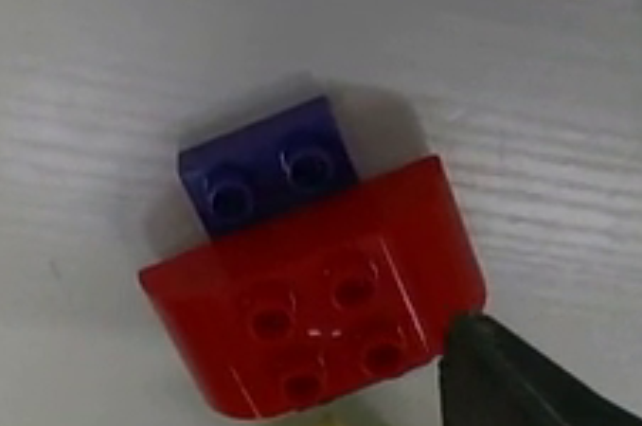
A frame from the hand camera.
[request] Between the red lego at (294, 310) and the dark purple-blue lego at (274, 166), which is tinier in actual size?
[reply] The dark purple-blue lego.
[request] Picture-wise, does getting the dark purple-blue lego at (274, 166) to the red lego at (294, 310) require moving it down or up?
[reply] Down.
